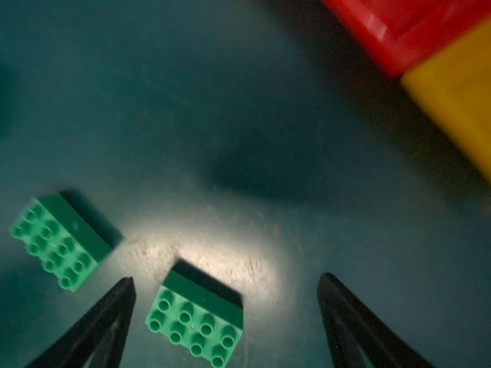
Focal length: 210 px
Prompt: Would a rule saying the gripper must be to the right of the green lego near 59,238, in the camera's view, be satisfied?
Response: Yes

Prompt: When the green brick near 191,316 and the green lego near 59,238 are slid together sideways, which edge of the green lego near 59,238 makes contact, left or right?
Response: Right

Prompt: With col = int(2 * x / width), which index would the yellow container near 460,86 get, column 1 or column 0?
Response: Column 1

